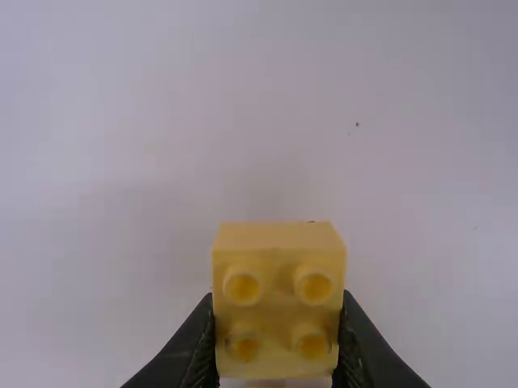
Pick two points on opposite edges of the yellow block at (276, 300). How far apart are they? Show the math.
Real size: about 3.4 cm
Endpoints: (213, 300), (341, 300)
Size in pixels = 341 - 213 = 128 px
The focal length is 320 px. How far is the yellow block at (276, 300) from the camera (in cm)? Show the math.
Depth = focal length * real size / size in pixels = 320 * 3.4 / 128 = 8.5 cm
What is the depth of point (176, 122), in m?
0.152
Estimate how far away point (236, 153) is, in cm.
15.2
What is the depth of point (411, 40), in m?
0.149
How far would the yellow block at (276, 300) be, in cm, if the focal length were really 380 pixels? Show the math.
Depth = focal length * real size / size in pixels = 380 * 3.4 / 128 = 10.1 cm
